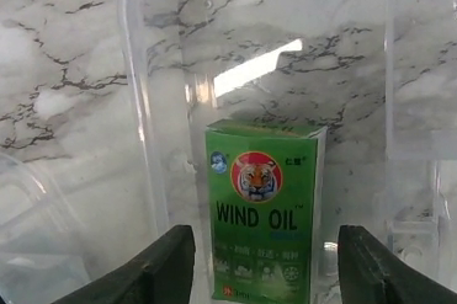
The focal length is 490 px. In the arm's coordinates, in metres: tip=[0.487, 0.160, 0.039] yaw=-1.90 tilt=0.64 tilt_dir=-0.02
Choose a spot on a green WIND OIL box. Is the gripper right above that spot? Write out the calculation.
Green WIND OIL box: at (265, 166)
Going straight down, the gripper lands at: (266, 234)
Offset right in the image ~ 0.003 m
Offset up in the image ~ 0.024 m
Image right, in the arm's axes = (cos(yaw), sin(yaw)) = (cos(-1.90), sin(-1.90)) = (-0.323, -0.946)
Image up, in the arm's axes = (-sin(yaw), cos(yaw)) = (0.946, -0.323)
Move = offset right * image right + offset up * image up = 0.003 * (-0.323, -0.946) + 0.024 * (0.946, -0.323) = (0.022, -0.011) m
Goal = tip + move = (0.487, 0.160) + (0.022, -0.011) = (0.509, 0.149) m
Length of the move = sqrt(0.022**2 + (-0.011)**2) = 0.025 m
Lined up (within 0.02 m)? 0.025 >= 0.02, so no
